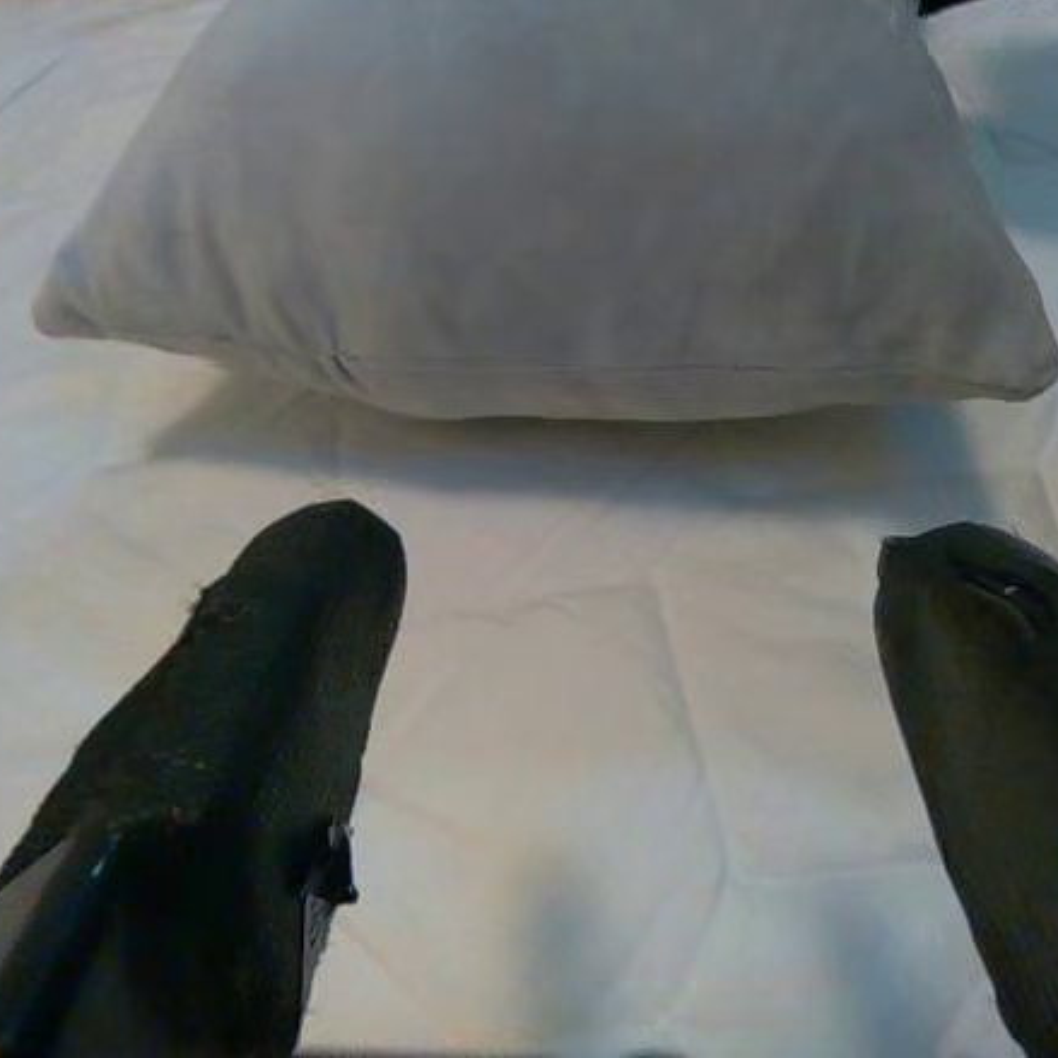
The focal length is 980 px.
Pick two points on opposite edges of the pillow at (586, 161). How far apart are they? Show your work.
Actual size ≈ 21.5 cm
Edges: (119, 161), (974, 161)
Apparent size = 974 − 119 = 855 px
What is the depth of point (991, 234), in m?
0.22
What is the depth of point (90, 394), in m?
0.35
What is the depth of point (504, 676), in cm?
25.4
